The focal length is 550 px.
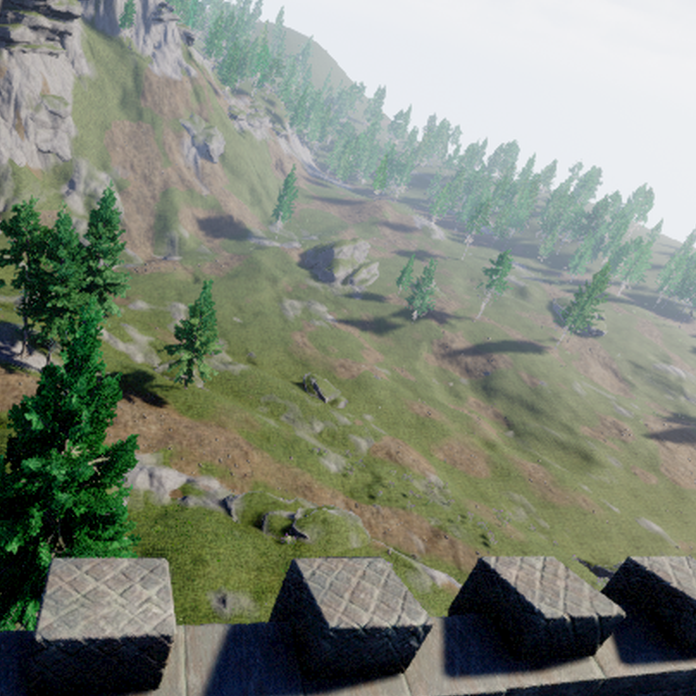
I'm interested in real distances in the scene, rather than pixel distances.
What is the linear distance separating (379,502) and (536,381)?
44918mm

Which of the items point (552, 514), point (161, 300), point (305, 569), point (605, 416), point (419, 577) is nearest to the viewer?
point (305, 569)

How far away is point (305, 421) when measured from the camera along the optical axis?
52.3 meters

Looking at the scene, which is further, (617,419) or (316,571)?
(617,419)

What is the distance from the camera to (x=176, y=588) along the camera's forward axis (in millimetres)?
25646

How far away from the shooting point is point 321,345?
70.1 m

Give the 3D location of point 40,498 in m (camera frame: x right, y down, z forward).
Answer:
(-8.38, 4.02, 14.64)

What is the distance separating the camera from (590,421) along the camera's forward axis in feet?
256

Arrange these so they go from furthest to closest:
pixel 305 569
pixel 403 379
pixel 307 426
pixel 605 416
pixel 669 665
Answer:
1. pixel 605 416
2. pixel 403 379
3. pixel 307 426
4. pixel 669 665
5. pixel 305 569

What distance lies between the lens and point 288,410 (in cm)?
5277

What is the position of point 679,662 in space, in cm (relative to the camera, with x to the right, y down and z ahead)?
(463, 438, 931)

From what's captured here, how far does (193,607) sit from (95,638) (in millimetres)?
21811

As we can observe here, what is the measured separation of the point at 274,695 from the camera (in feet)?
22.1

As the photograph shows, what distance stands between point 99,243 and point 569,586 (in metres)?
40.2

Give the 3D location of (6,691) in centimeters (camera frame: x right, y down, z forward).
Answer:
(-351, 346, 572)

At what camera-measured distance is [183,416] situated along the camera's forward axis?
143 feet

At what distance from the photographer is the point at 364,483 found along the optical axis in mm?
45820

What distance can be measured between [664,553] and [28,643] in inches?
2478

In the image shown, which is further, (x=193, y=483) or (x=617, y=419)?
(x=617, y=419)

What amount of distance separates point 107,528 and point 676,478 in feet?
238

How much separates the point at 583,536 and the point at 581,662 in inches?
2035

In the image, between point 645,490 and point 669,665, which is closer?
point 669,665

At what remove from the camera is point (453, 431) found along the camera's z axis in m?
64.2
